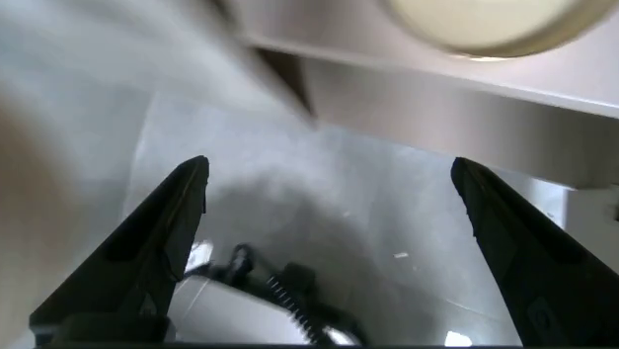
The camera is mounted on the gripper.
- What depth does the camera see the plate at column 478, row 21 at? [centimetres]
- That's 22.2 cm.
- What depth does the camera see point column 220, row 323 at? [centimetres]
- That's 45.8 cm.
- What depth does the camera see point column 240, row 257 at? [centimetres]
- That's 49.6 cm.
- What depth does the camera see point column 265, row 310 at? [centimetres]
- That's 44.6 cm.
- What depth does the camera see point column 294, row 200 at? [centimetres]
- That's 67.4 cm.
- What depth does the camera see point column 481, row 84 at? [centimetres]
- That's 22.3 cm.
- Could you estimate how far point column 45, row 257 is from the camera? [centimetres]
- Maybe 63.5 cm.
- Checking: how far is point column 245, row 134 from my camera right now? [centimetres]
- Around 70.3 cm.
